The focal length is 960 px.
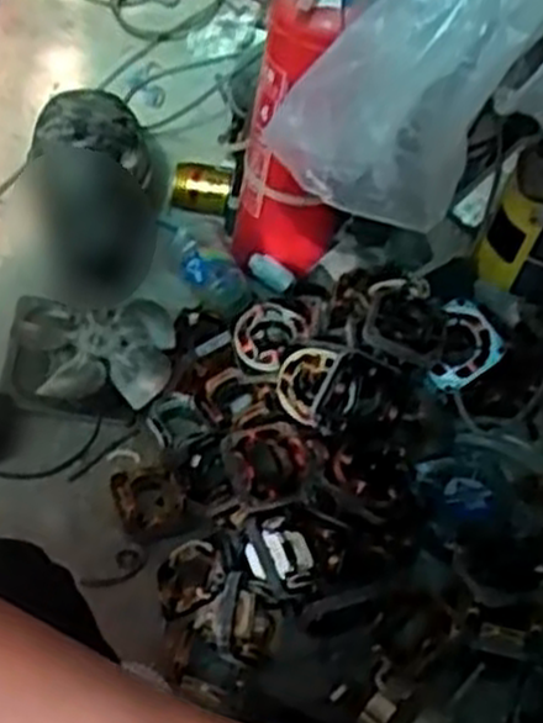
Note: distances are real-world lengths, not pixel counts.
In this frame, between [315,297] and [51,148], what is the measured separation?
37.1 centimetres

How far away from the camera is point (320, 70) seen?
68.2 centimetres

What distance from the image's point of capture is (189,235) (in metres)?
1.254

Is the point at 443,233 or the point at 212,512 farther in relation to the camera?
the point at 443,233

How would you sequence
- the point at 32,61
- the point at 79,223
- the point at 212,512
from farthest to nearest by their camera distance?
the point at 32,61 → the point at 79,223 → the point at 212,512

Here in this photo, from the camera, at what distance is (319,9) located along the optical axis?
3.226 feet

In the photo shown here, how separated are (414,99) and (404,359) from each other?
37.8 cm

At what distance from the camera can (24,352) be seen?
1.038m

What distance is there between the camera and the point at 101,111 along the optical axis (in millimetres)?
1146

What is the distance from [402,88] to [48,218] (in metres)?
0.723

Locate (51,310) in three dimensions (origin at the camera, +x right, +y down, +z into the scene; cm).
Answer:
(-26.7, -6.2, 113.7)

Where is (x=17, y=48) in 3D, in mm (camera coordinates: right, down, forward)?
(-391, -478, 1470)

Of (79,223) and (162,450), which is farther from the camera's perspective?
(79,223)

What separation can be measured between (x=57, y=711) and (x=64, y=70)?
54.02 inches

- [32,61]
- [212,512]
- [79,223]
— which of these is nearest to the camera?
[212,512]

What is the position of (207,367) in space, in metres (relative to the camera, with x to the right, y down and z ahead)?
(-0.073, 0.007, 1.070)

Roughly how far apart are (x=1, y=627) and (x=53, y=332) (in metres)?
0.734

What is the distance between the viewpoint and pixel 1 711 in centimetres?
32.6

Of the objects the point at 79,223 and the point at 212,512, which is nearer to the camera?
the point at 212,512

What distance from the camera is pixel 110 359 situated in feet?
3.437

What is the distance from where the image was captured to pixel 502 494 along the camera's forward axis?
3.421 ft

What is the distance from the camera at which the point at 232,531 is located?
936 millimetres

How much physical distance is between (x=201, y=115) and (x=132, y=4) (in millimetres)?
332
